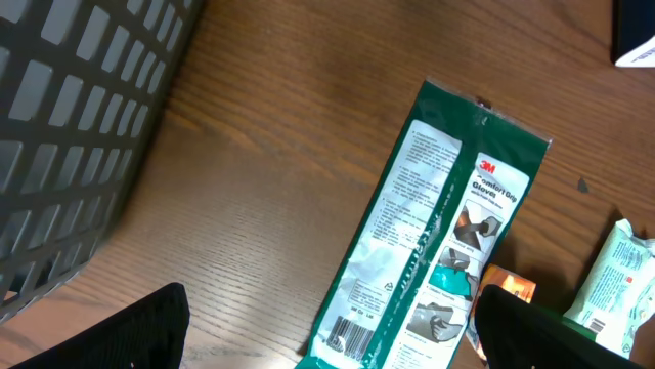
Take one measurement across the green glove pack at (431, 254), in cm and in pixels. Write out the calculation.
Real size ≈ 12.5 cm
Edge pixels: (360, 222), (480, 277)
Size in pixels = √((480 - 360)² + (277 - 222)²) = 132 px
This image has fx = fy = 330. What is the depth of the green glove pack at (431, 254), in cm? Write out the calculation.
Distance = focal length × real size / size in pixels = 330 × 12.5 / 132 = 31.2 cm
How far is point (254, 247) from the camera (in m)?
0.313
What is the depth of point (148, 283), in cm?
30.9
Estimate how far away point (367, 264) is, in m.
0.311
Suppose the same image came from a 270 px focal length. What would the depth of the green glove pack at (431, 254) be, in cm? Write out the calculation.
Distance = focal length × real size / size in pixels = 270 × 12.5 / 132 = 25.6 cm
